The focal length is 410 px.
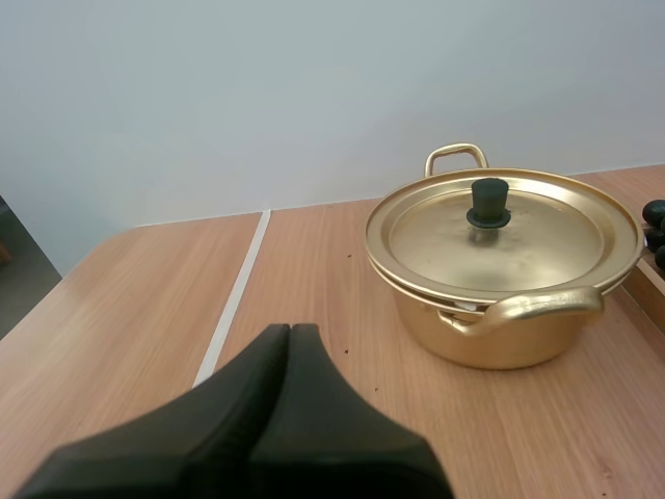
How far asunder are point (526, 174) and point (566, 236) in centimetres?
8.8

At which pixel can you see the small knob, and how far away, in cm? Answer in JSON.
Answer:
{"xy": [489, 200], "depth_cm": 25.5}

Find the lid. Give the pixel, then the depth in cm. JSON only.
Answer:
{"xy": [546, 241], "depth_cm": 24.6}

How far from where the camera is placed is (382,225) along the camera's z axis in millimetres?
292

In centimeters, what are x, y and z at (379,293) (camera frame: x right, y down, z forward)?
(3.4, 3.9, 34.4)

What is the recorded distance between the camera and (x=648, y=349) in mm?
254

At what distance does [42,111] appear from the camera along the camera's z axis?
1.482ft

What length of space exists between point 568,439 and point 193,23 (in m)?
0.457

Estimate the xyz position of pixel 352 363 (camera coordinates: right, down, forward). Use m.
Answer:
(0.009, 0.081, 0.286)

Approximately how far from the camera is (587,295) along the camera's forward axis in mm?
177

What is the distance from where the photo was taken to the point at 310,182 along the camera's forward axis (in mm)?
486

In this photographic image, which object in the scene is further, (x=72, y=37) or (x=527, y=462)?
(x=72, y=37)

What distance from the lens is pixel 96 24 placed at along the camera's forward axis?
0.398 metres

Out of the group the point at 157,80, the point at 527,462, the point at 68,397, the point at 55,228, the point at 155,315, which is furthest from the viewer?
the point at 55,228

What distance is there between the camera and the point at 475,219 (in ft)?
0.871

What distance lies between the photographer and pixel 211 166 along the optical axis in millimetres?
481

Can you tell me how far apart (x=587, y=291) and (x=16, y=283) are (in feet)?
7.237

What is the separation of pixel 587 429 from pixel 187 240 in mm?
427

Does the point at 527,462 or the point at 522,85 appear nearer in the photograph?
the point at 527,462
